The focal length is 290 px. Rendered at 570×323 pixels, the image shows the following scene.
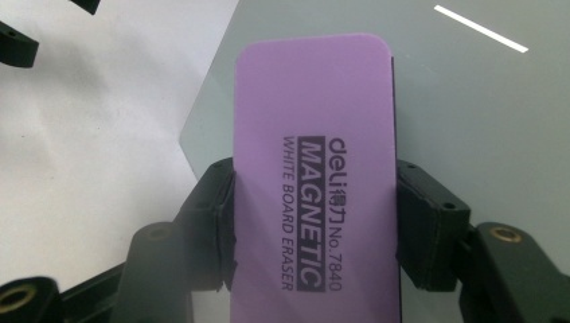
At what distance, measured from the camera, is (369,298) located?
0.228ft

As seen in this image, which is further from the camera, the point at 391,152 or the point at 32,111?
the point at 32,111

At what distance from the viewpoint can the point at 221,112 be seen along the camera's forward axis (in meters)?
0.193

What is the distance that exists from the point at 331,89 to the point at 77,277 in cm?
16.9

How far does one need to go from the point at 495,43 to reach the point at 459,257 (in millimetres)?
74

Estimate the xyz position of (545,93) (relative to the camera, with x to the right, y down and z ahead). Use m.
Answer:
(0.078, -0.020, 0.087)

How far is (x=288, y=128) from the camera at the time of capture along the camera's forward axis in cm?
7.9

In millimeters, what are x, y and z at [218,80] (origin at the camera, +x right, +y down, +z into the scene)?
(-44, -54, 196)

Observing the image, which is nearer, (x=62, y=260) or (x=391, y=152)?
(x=391, y=152)

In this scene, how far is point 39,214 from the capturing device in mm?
176

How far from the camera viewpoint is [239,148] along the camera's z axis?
0.081 meters

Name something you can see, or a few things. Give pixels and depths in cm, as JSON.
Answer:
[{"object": "eraser", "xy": [316, 155], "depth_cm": 7.6}, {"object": "board", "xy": [471, 101], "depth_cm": 10.0}]

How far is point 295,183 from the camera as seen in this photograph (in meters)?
0.076

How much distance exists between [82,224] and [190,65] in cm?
19.6

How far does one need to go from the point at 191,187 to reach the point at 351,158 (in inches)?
6.31

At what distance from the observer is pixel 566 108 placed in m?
0.084

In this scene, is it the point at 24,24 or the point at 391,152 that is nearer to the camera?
the point at 391,152

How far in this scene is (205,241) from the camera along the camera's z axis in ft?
0.227
